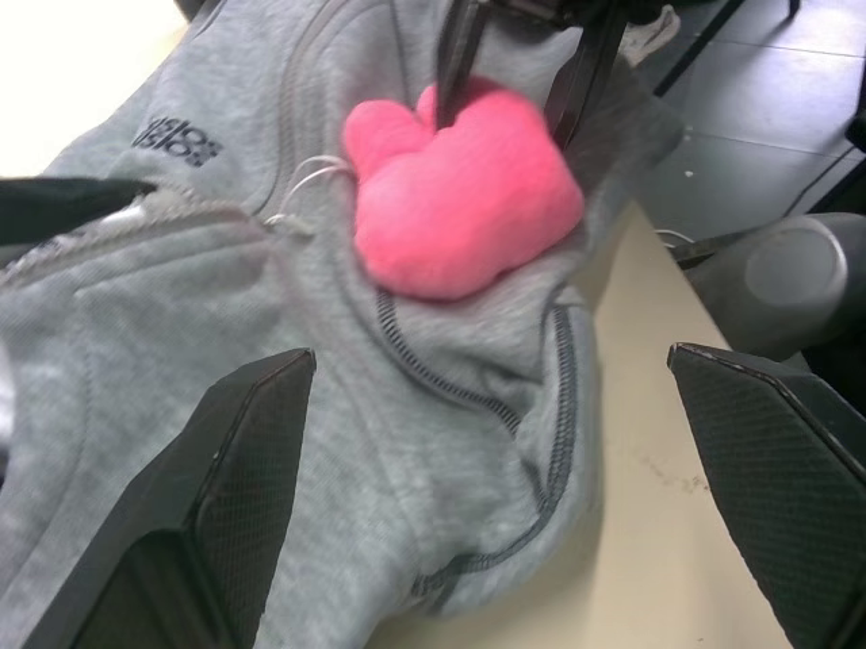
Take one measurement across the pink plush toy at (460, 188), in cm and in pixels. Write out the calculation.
Real span ≈ 7.2 cm
Edge pixels: (356, 213), (565, 164)
Span in the image = √((565 - 356)² + (213 - 164)²) = 215 px
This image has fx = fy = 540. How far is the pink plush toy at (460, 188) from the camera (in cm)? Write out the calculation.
Depth = focal length × real span / span in the image = 540 × 7.2 / 215 = 18.1 cm
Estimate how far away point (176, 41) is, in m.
0.362
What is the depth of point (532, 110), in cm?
18.8
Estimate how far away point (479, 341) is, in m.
0.173
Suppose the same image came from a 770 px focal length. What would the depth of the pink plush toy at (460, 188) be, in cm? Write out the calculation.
Depth = focal length × real span / span in the image = 770 × 7.2 / 215 = 25.8 cm
